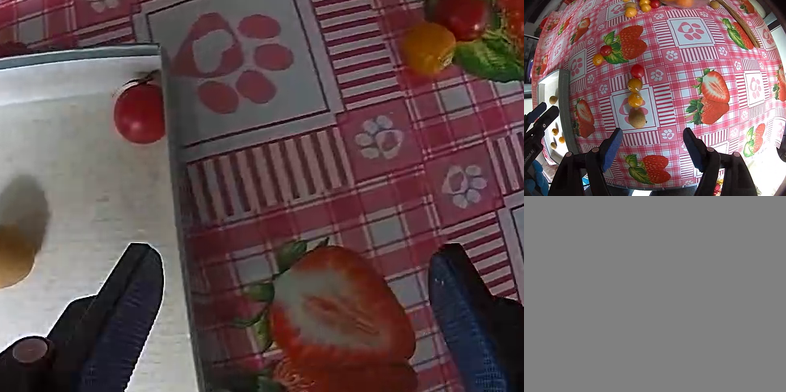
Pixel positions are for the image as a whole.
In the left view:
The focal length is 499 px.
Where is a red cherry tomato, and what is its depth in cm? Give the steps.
Pixel: (139, 111)
Endpoints: (139, 81), (139, 143)
Apparent size = 143 - 81 = 62 px
Physical size ≈ 2.3 cm
Depth = focal length · physical size / apparent size = 499 · 2.3 / 62 = 18.5 cm
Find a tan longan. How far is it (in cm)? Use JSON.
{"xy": [0, 255], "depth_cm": 15.5}
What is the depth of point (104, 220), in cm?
18.1
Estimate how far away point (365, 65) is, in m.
0.205
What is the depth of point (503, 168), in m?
0.199
